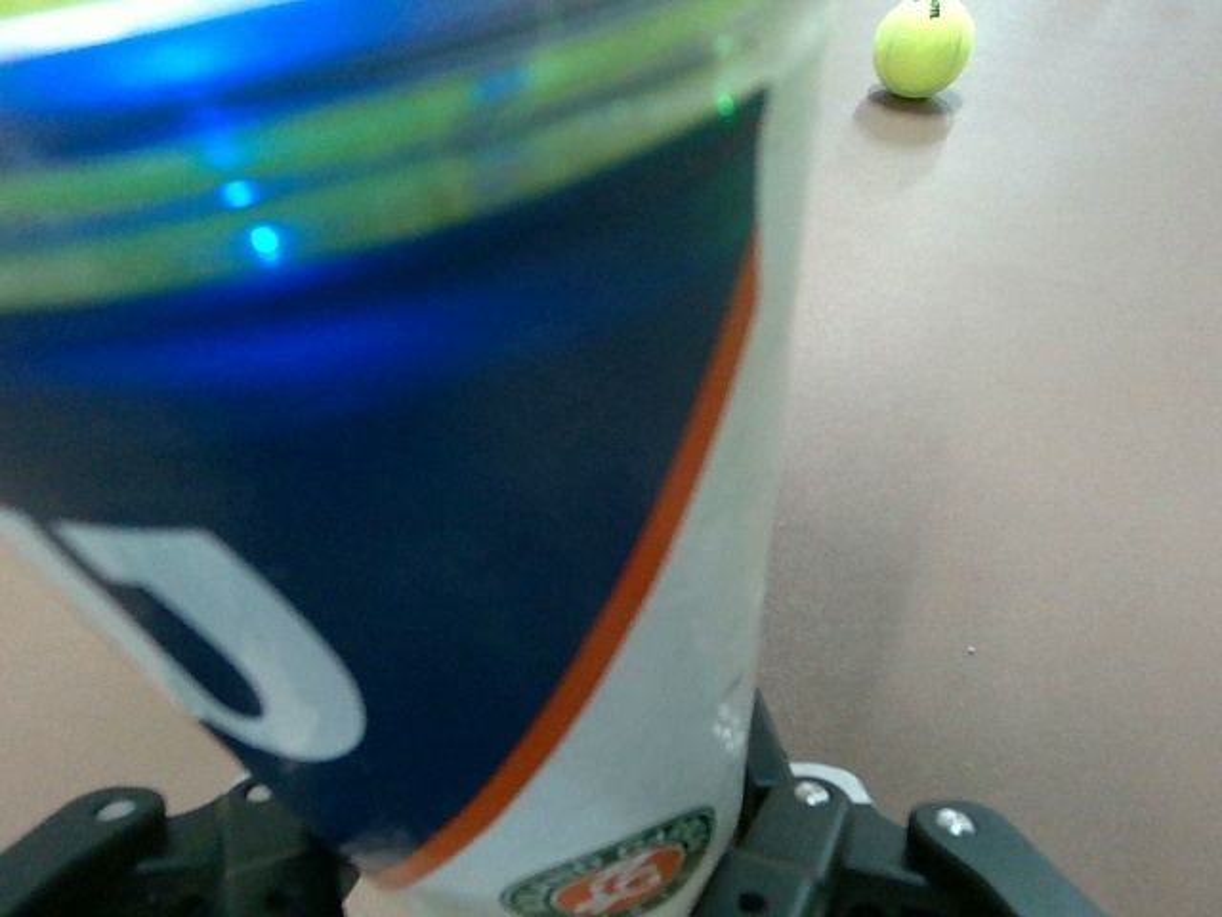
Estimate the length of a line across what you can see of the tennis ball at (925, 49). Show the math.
True size ≈ 6.4 cm
Endpoints: (875, 49), (970, 49)
Size in the image = 970 - 875 = 95 px
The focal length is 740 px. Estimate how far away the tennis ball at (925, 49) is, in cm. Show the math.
Distance = focal length * true size / size in the image = 740 * 6.4 / 95 = 49.9 cm
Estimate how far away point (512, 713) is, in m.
0.080
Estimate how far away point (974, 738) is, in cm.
21.8
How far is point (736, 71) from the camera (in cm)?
7.1
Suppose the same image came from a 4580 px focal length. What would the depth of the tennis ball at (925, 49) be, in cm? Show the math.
Distance = focal length * true size / size in the image = 4580 * 6.4 / 95 = 308.5 cm
